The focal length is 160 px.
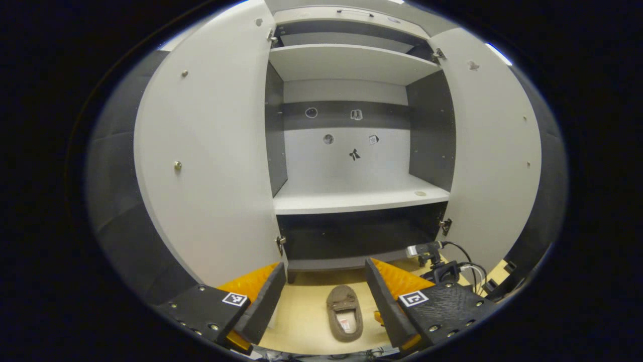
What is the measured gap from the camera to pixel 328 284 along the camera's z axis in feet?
1.35

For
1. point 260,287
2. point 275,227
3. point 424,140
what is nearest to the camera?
point 260,287

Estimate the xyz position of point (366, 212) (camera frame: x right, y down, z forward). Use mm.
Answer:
(174, 131, 601)

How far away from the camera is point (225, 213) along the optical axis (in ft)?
0.51

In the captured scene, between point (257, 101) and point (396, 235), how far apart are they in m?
0.58

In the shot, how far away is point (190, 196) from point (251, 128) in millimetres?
174

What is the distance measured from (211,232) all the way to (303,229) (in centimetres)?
46.1

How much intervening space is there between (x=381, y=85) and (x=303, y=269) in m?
0.75

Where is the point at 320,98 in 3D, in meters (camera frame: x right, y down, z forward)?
(-0.004, -0.349, 0.504)

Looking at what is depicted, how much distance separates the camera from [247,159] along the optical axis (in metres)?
0.22

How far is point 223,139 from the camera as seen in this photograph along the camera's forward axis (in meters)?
0.15

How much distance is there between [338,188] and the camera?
445 millimetres

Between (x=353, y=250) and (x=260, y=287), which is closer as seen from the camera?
(x=260, y=287)

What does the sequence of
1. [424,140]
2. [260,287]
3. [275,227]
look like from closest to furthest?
[260,287] → [275,227] → [424,140]

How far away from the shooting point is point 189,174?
101mm

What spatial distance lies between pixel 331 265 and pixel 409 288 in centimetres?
35.0

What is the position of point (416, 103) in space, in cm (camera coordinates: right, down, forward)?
(35.2, -33.7, 45.2)

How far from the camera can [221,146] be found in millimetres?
152

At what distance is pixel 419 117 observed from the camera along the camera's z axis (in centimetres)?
45.8

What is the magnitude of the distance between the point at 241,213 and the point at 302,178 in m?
0.40

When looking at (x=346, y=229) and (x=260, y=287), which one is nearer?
(x=260, y=287)

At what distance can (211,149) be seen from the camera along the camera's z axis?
0.13 meters

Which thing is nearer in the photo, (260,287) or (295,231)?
(260,287)
